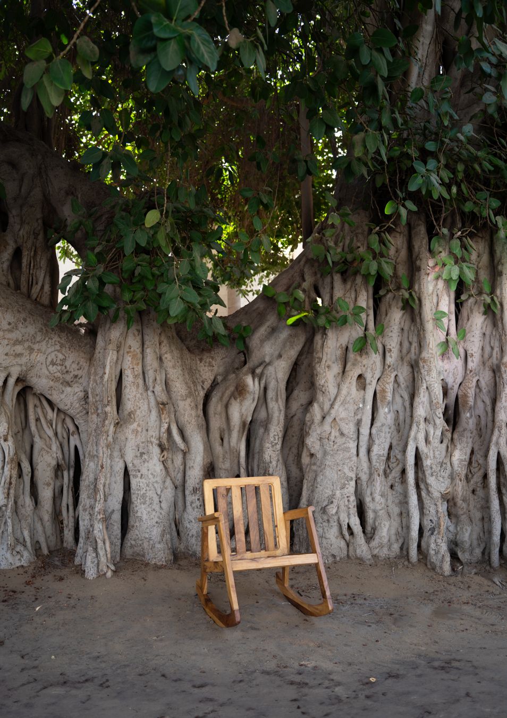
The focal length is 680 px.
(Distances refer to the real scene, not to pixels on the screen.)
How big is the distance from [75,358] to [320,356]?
174cm

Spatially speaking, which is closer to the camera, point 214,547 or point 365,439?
point 214,547

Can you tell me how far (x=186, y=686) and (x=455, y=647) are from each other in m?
1.39

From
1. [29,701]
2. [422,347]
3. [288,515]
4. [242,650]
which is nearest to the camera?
[29,701]

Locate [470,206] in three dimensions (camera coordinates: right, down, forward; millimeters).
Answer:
(1470, -1031, 4594)

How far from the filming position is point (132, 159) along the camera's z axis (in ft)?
11.5

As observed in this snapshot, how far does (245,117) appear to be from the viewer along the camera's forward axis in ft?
21.6

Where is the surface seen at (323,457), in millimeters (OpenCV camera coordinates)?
(494, 697, 4801)

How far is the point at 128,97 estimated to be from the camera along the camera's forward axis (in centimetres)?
425

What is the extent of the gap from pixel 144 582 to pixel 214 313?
70.2 inches

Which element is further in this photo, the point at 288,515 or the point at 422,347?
the point at 422,347

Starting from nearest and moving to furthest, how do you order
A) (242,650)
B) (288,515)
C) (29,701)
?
1. (29,701)
2. (242,650)
3. (288,515)

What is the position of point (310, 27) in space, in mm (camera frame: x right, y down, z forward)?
(353, -2068, 4234)

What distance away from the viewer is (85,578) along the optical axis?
438 centimetres

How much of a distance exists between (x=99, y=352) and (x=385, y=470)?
7.18 ft

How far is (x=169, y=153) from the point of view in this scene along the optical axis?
4.26 meters

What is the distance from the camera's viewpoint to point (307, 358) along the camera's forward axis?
203 inches

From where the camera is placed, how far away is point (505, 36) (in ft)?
14.8

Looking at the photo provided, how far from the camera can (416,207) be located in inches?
180

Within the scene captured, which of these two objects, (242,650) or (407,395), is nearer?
(242,650)

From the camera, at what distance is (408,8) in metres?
3.97

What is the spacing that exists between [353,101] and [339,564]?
3.14 meters

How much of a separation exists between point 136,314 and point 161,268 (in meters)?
0.74
